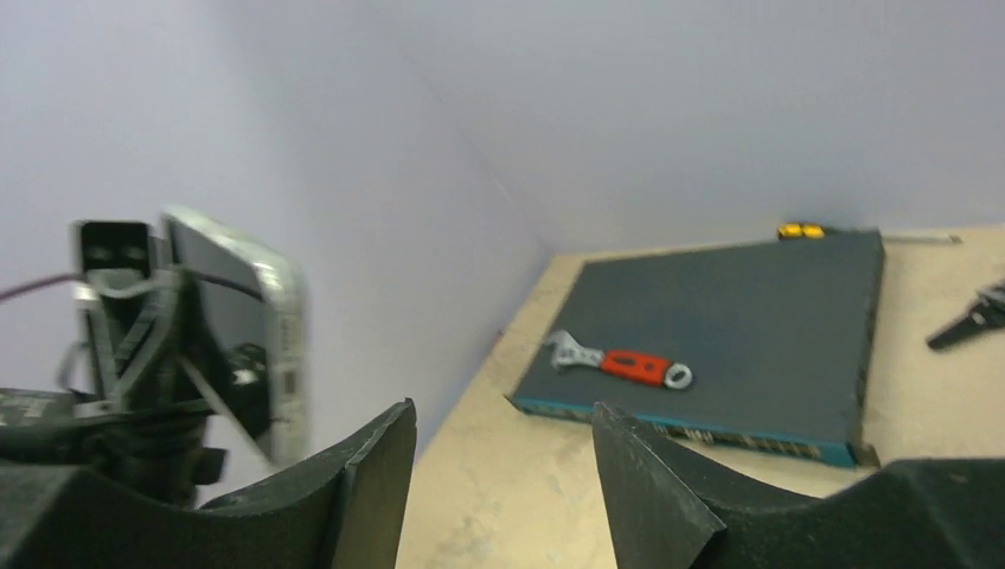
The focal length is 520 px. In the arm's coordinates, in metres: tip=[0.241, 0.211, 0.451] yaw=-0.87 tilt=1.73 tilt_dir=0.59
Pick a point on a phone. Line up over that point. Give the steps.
Phone: pixel (249, 279)
Where the gripper would land: below the picture
Error right in the picture ≈ -0.059 m
Error up in the picture ≈ 0.030 m
Picture right, in the arm's axes = (cos(yaw), sin(yaw)) = (cos(-0.87), sin(-0.87)) = (0.645, -0.764)
Picture up, in the arm's axes = (-sin(yaw), cos(yaw)) = (0.764, 0.645)
Move = error right × picture right + error up × picture up = -0.059 × (0.645, -0.764) + 0.030 × (0.764, 0.645) = (-0.015, 0.064) m
Target = tip + move = (0.241, 0.211) + (-0.015, 0.064) = (0.226, 0.275) m
Distance to move = √((-0.015)² + 0.064²) = 0.066 m
Already lined up (within 0.02 m)? 0.066 ≥ 0.02, so no
